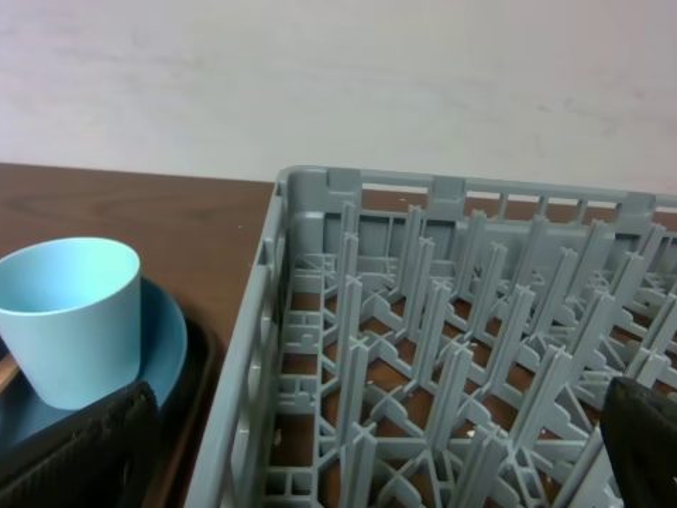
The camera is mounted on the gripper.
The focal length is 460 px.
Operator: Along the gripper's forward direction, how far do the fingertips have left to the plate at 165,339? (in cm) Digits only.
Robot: 17.1
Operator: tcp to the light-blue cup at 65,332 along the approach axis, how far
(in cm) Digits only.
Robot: 12.0
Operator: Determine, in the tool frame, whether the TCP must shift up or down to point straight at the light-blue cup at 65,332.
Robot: down
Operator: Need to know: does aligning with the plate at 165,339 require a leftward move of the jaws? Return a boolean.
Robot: true
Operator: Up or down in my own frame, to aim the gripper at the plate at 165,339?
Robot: down
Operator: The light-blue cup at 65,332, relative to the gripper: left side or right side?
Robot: left
